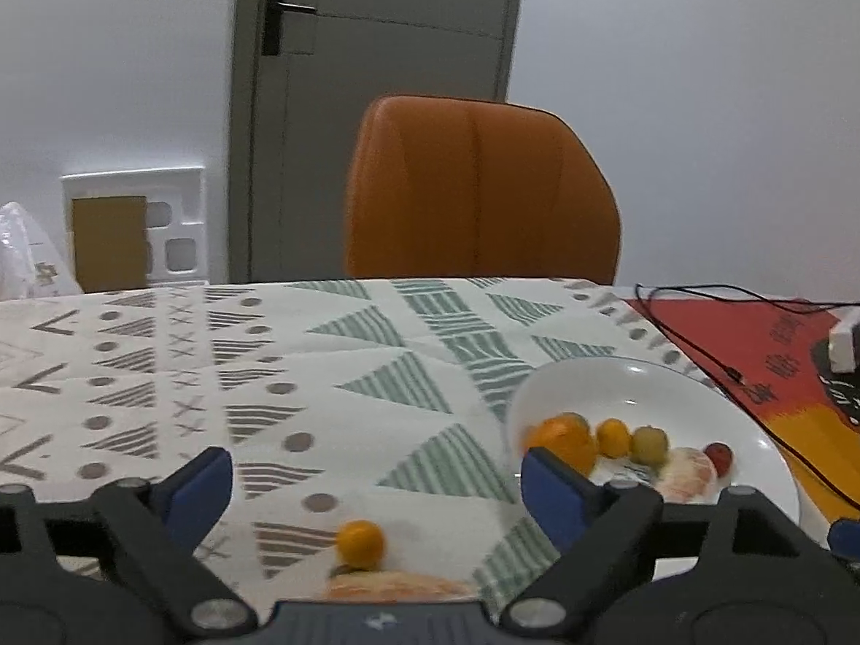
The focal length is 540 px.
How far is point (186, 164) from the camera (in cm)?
150.7
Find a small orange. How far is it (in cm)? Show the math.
Pixel: (358, 539)
Edge pixels: (335, 545), (385, 545)
Apparent size = 385 − 335 = 50 px
Real size ≈ 2.4 cm
Depth = focal length × real size / apparent size = 540 × 2.4 / 50 = 25.9 cm
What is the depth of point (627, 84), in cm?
110.9
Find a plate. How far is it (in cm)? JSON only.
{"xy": [597, 387], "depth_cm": 35.8}
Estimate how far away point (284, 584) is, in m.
0.235
